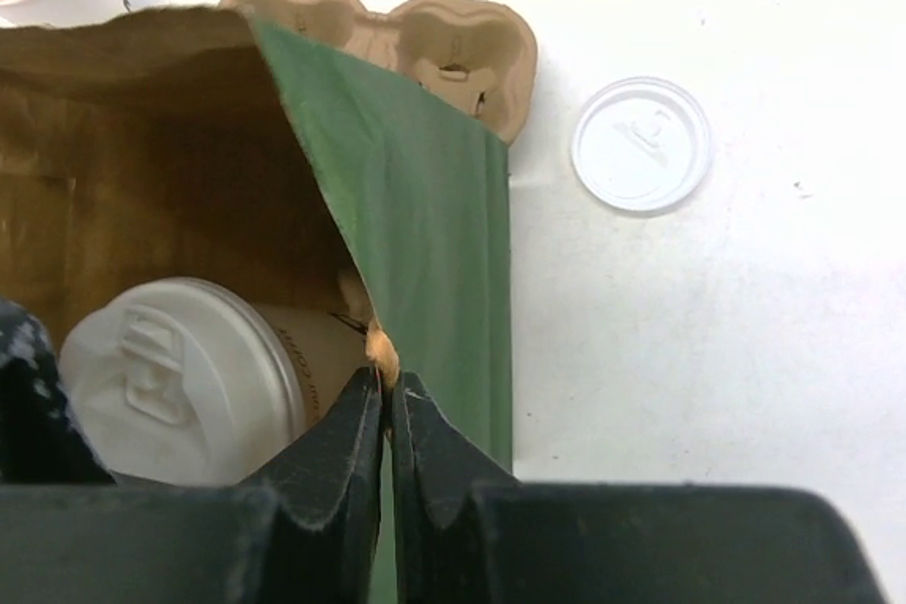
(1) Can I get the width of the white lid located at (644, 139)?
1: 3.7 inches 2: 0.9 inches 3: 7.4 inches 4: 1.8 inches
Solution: 1: 3.7 inches
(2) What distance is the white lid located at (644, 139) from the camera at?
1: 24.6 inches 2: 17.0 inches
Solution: 2: 17.0 inches
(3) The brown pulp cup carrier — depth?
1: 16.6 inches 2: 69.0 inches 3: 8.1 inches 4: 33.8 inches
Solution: 1: 16.6 inches
